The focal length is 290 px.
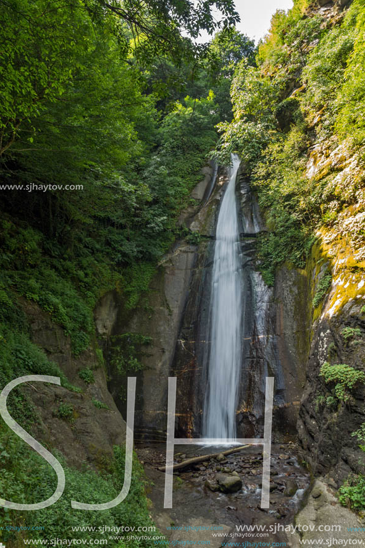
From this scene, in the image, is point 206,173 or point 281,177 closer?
point 281,177

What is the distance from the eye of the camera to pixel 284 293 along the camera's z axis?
36.4 feet

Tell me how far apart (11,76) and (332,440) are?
9.25 meters

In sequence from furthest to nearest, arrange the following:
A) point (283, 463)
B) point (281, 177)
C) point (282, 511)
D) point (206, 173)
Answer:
point (206, 173), point (281, 177), point (283, 463), point (282, 511)

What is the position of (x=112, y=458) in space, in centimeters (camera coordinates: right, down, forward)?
(-145, 383, 593)

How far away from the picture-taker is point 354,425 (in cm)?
596

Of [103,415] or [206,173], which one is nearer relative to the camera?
[103,415]

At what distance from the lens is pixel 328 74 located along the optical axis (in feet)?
35.9

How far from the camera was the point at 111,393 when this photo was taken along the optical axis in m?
10.7

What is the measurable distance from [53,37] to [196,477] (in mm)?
9990

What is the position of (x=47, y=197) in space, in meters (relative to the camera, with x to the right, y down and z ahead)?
(-4.72, -2.68, 9.96)

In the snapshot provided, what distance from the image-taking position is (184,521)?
221 inches

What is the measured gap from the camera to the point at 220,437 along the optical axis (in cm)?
946

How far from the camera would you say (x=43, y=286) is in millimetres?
8101

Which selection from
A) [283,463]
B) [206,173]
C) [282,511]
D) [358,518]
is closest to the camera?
[358,518]

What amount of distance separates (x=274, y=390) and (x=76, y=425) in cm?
651

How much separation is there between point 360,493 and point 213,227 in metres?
12.0

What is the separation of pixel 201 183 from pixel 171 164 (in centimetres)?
222

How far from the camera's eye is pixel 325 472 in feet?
20.7

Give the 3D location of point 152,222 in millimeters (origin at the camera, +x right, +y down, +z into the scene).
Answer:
(-1493, -2610, 14317)

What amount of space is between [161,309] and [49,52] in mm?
9229

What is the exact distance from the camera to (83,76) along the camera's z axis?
639cm

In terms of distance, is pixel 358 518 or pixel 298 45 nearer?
pixel 358 518
